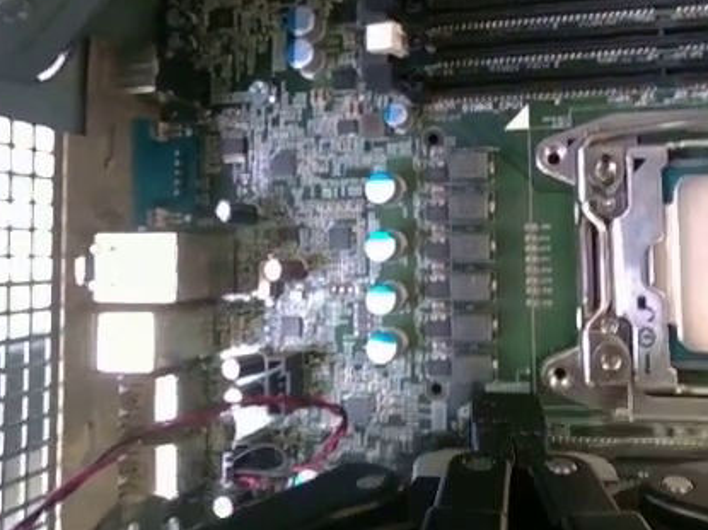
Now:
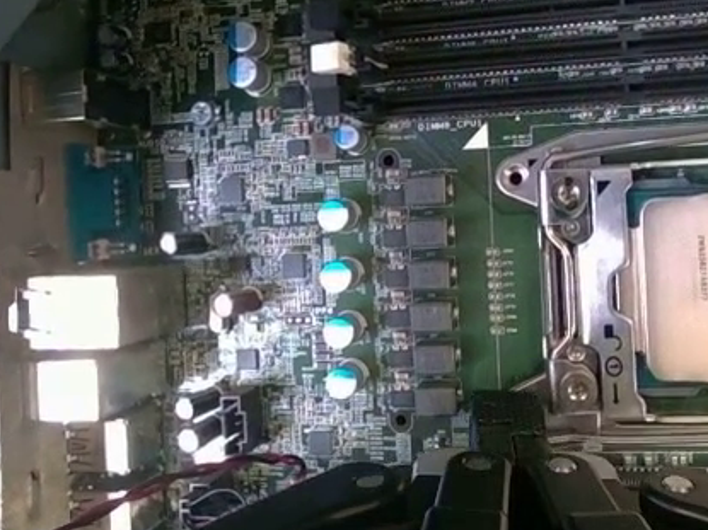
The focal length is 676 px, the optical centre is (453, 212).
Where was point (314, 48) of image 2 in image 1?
[370, 28]
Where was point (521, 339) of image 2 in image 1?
[556, 311]
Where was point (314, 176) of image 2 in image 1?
[363, 153]
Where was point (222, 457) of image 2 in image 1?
[264, 419]
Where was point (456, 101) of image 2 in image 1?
[499, 83]
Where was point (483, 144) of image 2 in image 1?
[524, 125]
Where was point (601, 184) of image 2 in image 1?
[637, 162]
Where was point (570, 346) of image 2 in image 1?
[604, 318]
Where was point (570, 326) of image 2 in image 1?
[604, 298]
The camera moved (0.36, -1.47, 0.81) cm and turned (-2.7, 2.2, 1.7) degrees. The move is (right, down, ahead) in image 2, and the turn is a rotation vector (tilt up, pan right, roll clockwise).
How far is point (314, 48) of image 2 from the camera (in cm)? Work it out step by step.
Same point in image 1: (370, 28)
Lens distortion: small
Corrected for the turn = (370, 28) rotated by (2.7, -2.2, -1.7) degrees = (336, -5)
Parallax in y = -5 - 48 = -53 px
Pixels from centre = -5 - 212 = -217 px
Depth = (focal length × move down - pixels from centre × move ahead) / parallax = (676 × (-1.47) - (-217) × 0.81) / (-53) = (-993.72 - (-175.77)) / (-53) = -817.95 / (-53) = 15.4 cm
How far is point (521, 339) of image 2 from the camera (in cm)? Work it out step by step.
Same point in image 1: (556, 311)
Lens distortion: small
Corrected for the turn = (556, 311) rotated by (2.7, -2.2, -1.7) degrees = (531, 276)
Parallax in y = 276 - 339 = -63 px
Pixels from centre = 276 - 212 = 64 px
Depth = (focal length × move down - pixels from centre × move ahead) / parallax = (676 × (-1.47) - 64 × 0.81) / (-63) = (-993.72 - 51.84) / (-63) = -1045.56 / (-63) = 16.6 cm
